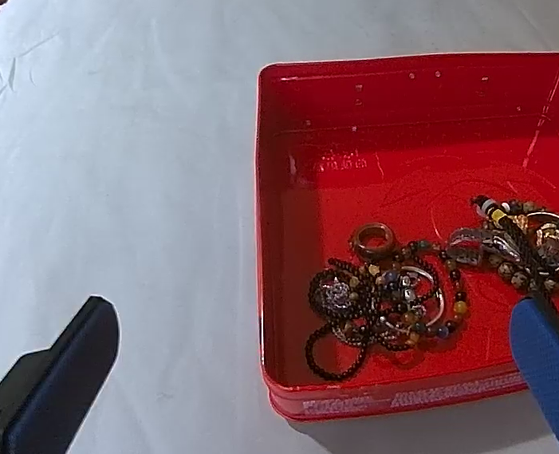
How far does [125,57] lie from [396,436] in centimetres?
42.4

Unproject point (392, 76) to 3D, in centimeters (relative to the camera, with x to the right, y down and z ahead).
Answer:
(8.3, -11.0, 34.1)

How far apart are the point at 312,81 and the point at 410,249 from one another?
0.455 feet

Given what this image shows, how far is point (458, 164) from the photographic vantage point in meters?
0.354

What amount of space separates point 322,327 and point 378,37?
0.308 metres

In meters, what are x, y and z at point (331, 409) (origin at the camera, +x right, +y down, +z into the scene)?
(0.025, 0.093, 0.234)

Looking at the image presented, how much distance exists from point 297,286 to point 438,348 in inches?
3.75

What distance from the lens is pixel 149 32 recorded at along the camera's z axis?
48.9 cm

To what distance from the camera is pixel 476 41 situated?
17.50 inches

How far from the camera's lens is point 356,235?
314 mm

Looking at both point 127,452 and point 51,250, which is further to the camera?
point 51,250

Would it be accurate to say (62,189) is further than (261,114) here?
Yes

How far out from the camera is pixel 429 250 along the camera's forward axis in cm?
31.1

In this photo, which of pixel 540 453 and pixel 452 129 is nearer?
pixel 540 453

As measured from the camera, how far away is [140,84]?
43.5cm

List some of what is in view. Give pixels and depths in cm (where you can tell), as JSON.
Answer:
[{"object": "brown wooden ring", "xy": [371, 240]}, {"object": "white sheet", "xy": [124, 127], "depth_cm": 40.3}]

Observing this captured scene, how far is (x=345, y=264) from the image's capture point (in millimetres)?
305

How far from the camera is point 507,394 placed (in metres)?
0.250
